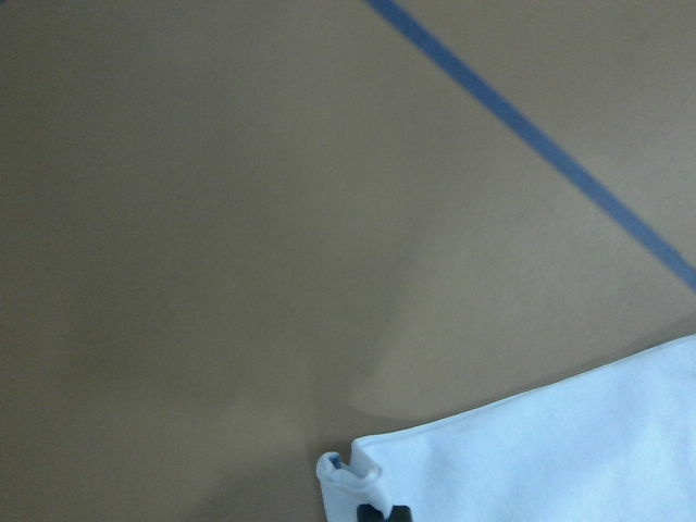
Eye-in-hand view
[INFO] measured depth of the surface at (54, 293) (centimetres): 18.5
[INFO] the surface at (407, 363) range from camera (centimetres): 20.8
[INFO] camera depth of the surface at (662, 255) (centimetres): 23.9
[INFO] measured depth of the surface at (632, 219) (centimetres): 23.8
